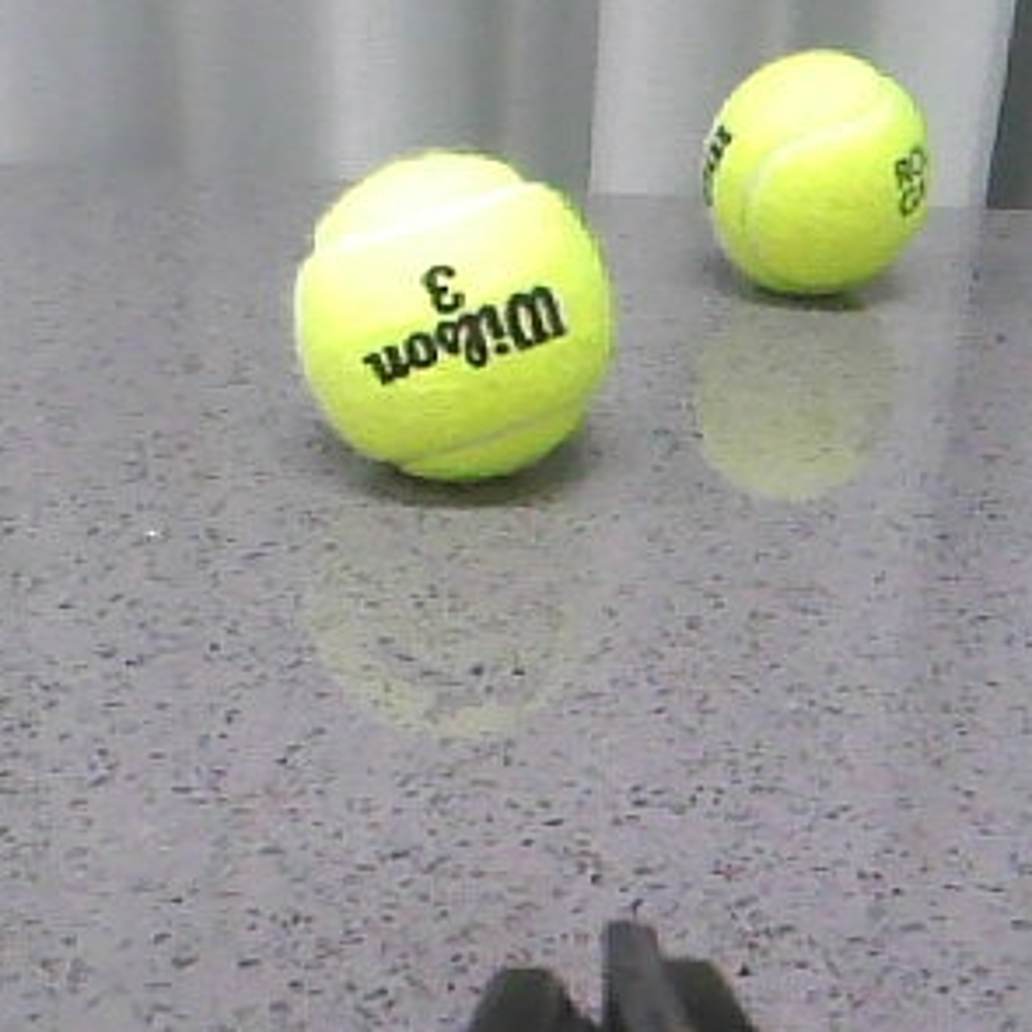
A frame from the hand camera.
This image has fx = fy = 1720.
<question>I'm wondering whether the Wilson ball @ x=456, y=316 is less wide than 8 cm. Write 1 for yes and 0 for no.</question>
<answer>1</answer>
